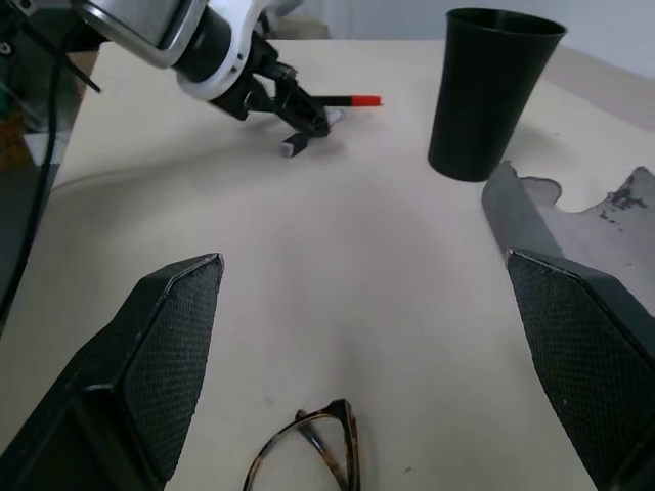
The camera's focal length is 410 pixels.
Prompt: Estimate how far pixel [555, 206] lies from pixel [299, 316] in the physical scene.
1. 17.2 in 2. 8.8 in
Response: 2

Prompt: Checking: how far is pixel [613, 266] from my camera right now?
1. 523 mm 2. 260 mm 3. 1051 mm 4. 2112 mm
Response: 2

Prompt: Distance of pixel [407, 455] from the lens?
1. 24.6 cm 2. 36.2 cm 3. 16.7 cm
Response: 3

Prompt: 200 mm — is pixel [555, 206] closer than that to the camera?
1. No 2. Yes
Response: 1

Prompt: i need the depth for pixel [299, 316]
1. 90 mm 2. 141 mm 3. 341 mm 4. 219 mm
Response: 4

